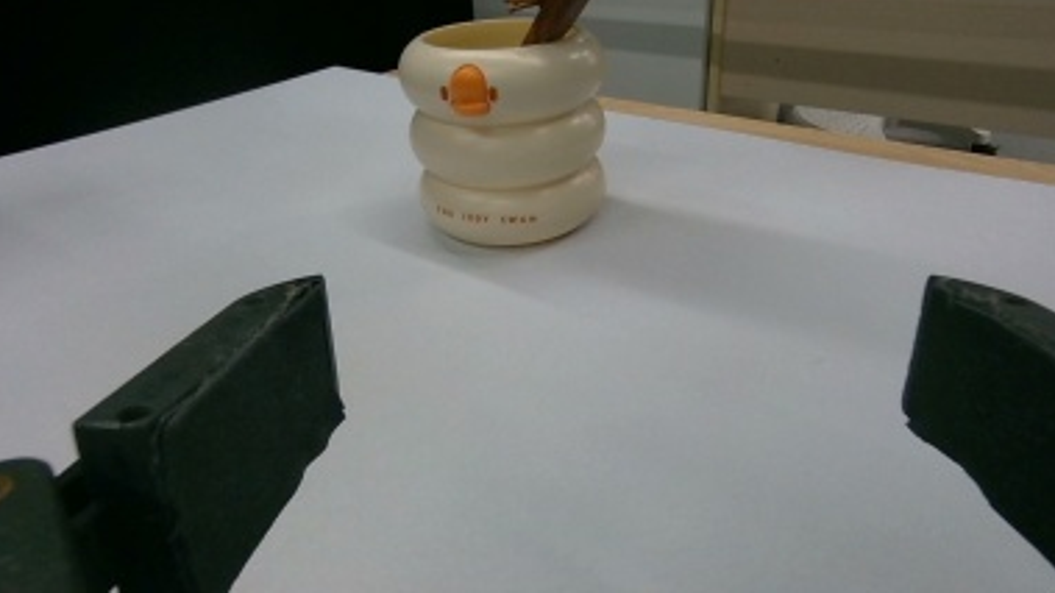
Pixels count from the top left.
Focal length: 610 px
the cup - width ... 96 mm
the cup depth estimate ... 274 mm
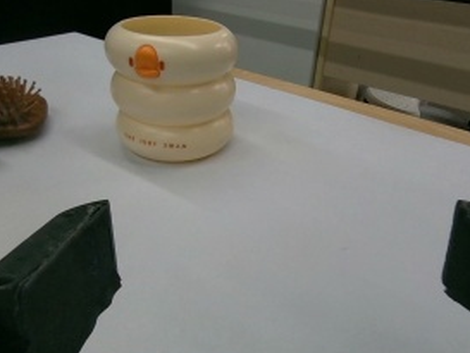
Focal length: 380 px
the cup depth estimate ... 256 mm
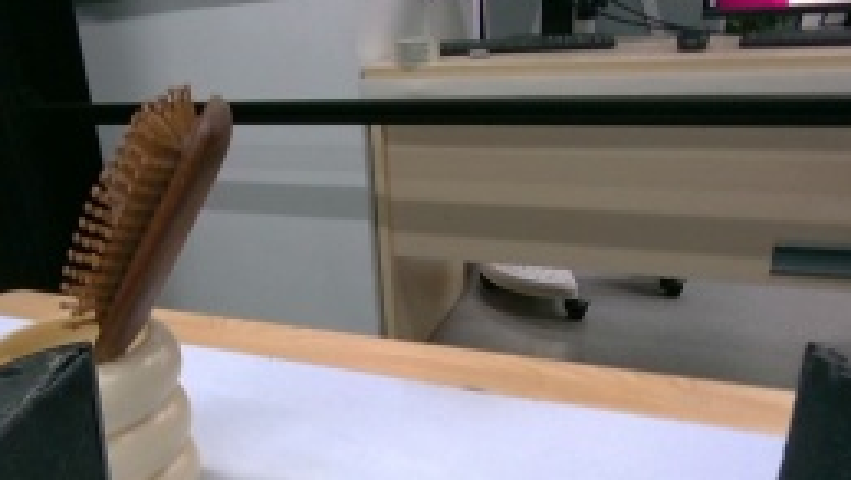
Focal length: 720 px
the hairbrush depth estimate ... 296 mm
